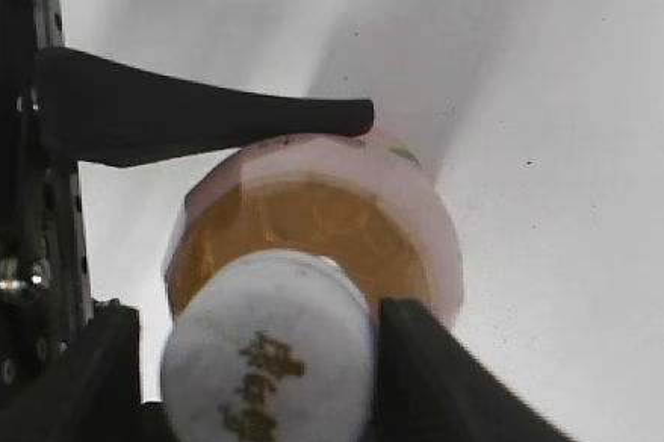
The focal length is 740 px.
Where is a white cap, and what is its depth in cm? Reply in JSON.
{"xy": [268, 359], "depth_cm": 9.7}
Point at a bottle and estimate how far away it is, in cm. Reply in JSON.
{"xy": [309, 229], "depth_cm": 13.5}
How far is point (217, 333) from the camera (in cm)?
9.8
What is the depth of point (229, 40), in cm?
31.5
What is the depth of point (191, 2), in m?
0.32
